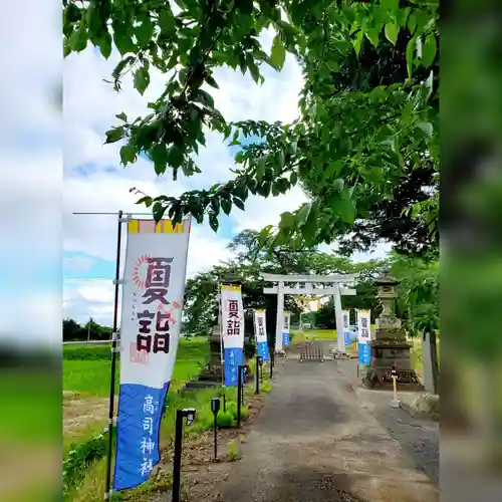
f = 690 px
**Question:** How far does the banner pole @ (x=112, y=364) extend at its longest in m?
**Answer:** Approx. 1.98 m.

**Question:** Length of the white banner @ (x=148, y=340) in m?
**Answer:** Approx. 1.83 m.

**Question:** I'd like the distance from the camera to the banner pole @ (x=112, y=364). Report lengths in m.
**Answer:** Approx. 4.72 m.

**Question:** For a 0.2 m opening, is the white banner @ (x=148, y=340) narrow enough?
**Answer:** No.

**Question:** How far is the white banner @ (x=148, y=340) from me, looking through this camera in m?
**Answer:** Approx. 4.71 m.

